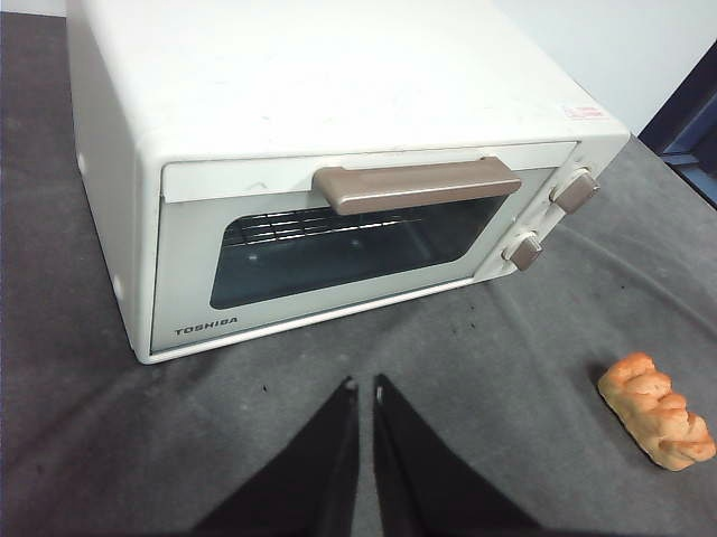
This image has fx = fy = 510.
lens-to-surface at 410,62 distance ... 34.1 cm
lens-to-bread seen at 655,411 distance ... 44.0 cm
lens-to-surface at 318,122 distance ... 25.9 cm
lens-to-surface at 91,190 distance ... 38.9 cm
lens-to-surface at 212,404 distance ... 36.2 cm
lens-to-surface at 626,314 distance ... 59.0 cm
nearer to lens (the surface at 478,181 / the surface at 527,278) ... The surface at 478,181
